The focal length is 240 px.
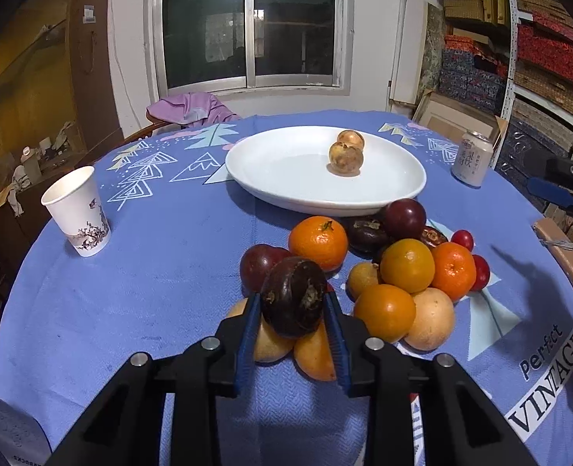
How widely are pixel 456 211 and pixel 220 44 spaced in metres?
1.47

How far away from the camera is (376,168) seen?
12.72 inches

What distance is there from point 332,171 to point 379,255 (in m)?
0.17

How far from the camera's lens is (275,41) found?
3.553ft

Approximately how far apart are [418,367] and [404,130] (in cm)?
58.0

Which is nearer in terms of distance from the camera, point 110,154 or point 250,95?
point 110,154

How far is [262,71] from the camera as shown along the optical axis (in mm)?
1198

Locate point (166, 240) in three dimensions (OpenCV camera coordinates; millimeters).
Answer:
(-122, 7, 222)

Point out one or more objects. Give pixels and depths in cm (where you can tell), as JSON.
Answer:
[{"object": "dark brown passion fruit", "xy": [294, 297], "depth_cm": 10.6}, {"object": "white plate", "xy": [287, 178], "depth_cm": 29.4}, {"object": "paper cup", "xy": [77, 213]}, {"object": "drink can", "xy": [472, 159], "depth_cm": 29.2}]

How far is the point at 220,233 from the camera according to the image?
228 mm

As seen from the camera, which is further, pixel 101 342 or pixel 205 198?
pixel 205 198

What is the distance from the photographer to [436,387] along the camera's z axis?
5.0cm

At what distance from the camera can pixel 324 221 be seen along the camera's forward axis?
0.18 m

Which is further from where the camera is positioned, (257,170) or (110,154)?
(110,154)

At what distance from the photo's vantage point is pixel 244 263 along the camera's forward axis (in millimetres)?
158

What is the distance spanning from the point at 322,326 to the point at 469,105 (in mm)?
1503

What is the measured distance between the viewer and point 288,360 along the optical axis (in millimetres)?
136

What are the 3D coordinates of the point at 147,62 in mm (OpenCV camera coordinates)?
(-772, -948, 900)
